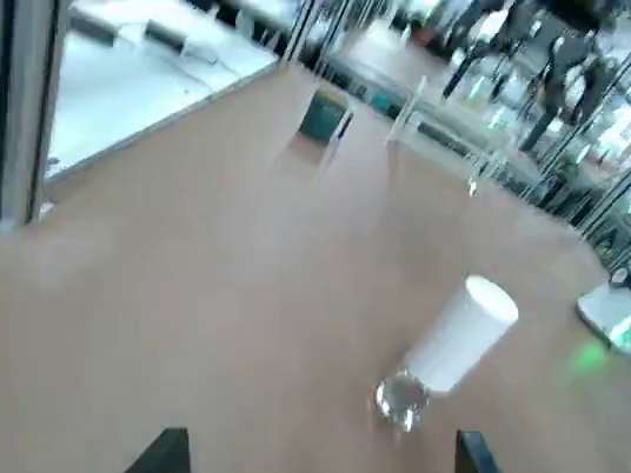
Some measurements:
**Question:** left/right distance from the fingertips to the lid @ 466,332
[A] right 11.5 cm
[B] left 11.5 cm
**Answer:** A

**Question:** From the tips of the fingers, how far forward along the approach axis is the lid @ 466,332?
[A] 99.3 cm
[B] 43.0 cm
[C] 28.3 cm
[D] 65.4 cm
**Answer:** C

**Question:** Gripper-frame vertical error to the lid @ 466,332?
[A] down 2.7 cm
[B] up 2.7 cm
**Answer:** A

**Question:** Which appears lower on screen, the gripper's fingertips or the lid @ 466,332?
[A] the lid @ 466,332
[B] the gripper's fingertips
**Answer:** B

